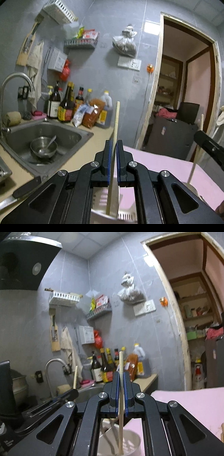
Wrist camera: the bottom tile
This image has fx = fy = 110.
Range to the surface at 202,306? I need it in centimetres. Approximately 131.5 centimetres
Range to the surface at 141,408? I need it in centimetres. Approximately 6.9 centimetres
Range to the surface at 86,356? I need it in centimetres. Approximately 93.2 centimetres
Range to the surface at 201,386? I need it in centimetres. Approximately 109.4 centimetres
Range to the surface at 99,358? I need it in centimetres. Approximately 91.8 centimetres
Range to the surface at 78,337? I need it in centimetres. Approximately 90.5 centimetres
